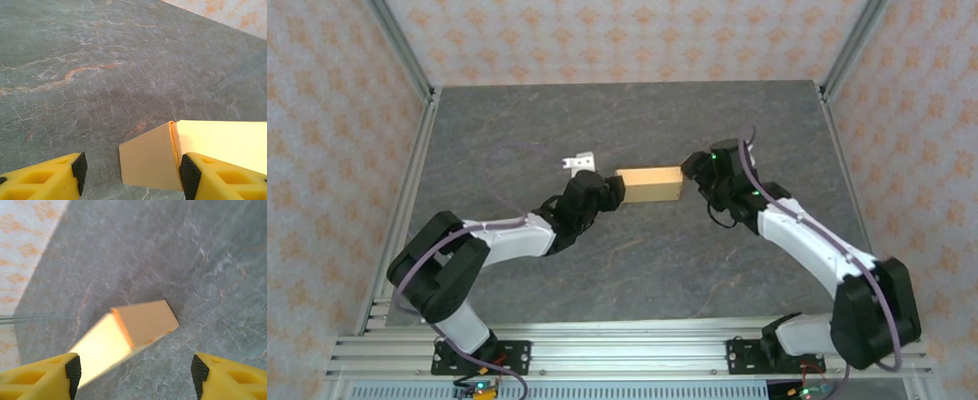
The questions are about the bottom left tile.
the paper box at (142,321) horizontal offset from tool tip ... 7 millimetres right
